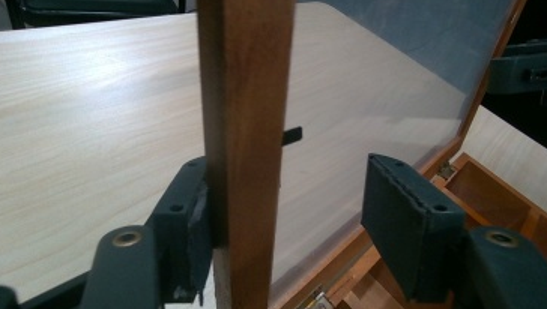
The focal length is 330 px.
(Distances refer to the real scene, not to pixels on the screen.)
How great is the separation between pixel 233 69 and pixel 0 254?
20.2 centimetres

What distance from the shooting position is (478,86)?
9.93 inches

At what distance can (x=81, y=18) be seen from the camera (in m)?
0.821

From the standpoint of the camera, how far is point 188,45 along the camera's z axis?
372 millimetres

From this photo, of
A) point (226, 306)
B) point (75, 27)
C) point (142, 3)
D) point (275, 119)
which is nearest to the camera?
point (275, 119)

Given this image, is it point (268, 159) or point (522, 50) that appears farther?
point (522, 50)

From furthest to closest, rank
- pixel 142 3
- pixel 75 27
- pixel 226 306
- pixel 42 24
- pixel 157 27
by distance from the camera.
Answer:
pixel 142 3
pixel 42 24
pixel 157 27
pixel 75 27
pixel 226 306

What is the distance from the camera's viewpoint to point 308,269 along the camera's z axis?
0.150 metres

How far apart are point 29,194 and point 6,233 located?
28mm

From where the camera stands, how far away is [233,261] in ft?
0.261

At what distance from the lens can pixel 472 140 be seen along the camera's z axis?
418mm

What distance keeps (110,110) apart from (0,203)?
0.108 m

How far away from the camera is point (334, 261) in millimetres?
161

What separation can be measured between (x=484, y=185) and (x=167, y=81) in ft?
0.987

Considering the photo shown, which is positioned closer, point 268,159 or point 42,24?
point 268,159

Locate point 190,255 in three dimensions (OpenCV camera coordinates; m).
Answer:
(-0.019, 0.023, 0.073)

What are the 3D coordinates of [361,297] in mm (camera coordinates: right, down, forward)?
(59, 97, 220)

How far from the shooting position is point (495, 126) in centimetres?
46.0

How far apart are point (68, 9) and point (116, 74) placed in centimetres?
67.4

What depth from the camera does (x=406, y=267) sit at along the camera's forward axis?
0.077 meters

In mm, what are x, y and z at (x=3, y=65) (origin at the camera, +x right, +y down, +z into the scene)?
(-231, -76, 268)
